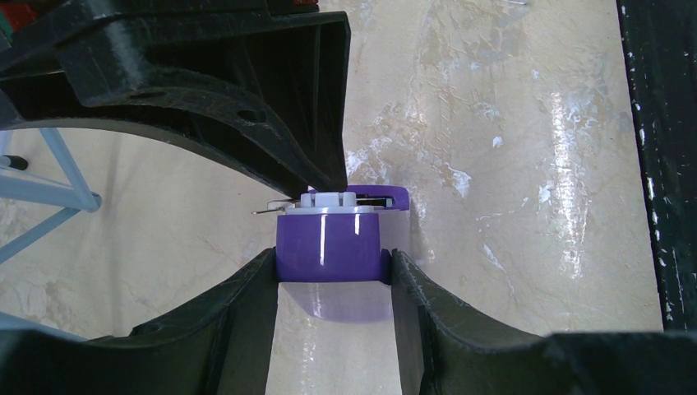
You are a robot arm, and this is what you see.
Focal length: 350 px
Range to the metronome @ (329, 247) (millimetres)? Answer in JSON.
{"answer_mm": 125}

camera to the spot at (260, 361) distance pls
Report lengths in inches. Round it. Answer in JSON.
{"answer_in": 4}

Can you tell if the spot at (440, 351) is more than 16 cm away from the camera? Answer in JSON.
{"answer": false}

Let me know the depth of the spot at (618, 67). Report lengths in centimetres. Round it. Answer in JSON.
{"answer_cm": 30}

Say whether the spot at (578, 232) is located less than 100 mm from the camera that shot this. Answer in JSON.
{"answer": false}

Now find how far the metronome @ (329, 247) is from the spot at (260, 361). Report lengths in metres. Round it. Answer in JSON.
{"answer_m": 0.04}

